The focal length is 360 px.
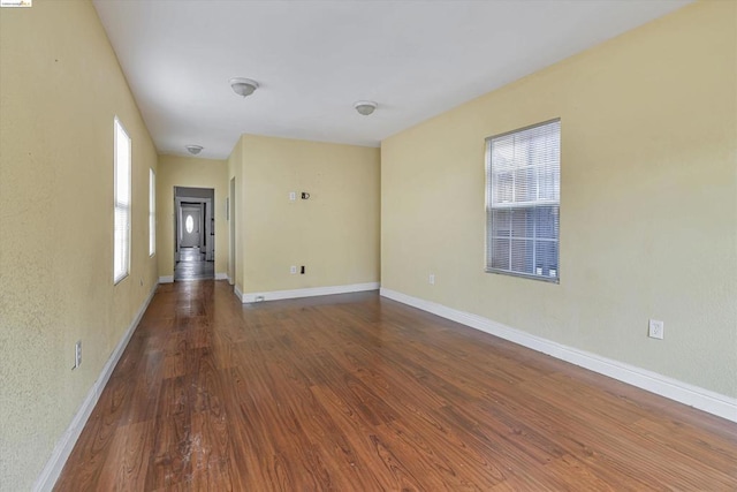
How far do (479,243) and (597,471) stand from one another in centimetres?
237

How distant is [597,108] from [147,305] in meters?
5.45

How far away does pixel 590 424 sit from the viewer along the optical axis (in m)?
2.00

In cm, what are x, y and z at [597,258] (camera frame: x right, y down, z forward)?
(172, 10, 268)

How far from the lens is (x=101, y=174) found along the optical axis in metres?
2.41

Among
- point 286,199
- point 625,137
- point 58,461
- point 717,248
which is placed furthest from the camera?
point 286,199

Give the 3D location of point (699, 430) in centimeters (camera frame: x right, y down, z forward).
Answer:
(179, 100, 193)

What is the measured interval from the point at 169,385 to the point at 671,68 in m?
3.89

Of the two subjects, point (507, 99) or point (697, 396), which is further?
point (507, 99)

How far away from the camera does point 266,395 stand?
91.5 inches

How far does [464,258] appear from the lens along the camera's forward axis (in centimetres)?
393

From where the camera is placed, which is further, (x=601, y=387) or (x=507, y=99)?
(x=507, y=99)

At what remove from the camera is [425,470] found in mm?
1617

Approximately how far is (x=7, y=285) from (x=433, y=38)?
105 inches

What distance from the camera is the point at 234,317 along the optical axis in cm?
429

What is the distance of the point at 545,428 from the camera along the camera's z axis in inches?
77.3

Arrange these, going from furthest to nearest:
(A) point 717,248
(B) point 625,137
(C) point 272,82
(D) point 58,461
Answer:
1. (C) point 272,82
2. (B) point 625,137
3. (A) point 717,248
4. (D) point 58,461

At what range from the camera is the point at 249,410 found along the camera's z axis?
213cm

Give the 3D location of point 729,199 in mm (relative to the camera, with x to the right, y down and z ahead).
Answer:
(2062, -263, 2039)

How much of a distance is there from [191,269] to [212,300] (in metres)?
4.25

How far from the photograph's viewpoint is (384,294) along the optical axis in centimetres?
552

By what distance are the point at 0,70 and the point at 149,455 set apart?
167 cm

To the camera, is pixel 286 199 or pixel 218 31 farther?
pixel 286 199
